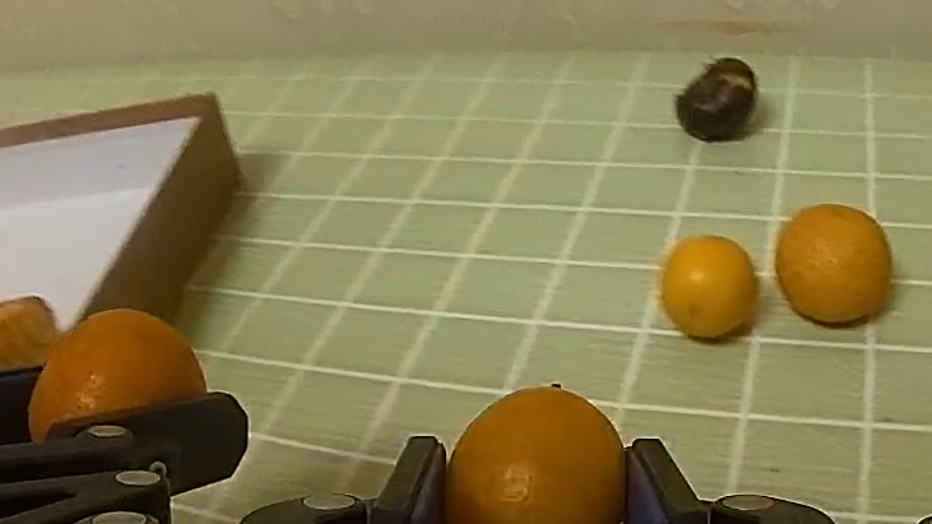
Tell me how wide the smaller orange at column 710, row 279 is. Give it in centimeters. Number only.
3.1

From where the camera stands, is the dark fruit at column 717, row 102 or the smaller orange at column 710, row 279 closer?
smaller orange

